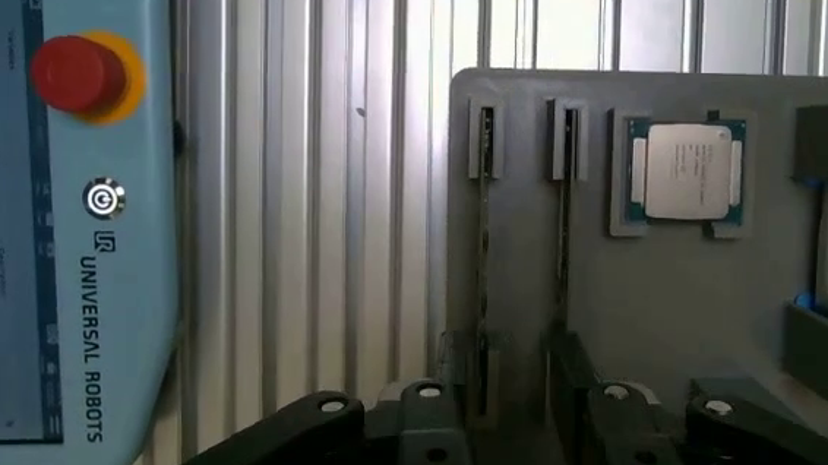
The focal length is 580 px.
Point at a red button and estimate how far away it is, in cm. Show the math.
Pixel: (79, 78)
Edge pixels: (78, 37), (78, 113)
Apparent size = 113 - 37 = 76 px
Actual size: about 2.8 cm
Depth = focal length * actual size / apparent size = 580 * 2.8 / 76 = 21.4 cm
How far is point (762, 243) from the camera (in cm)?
27.0
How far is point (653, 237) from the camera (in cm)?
26.9
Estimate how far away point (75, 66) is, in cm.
21.2
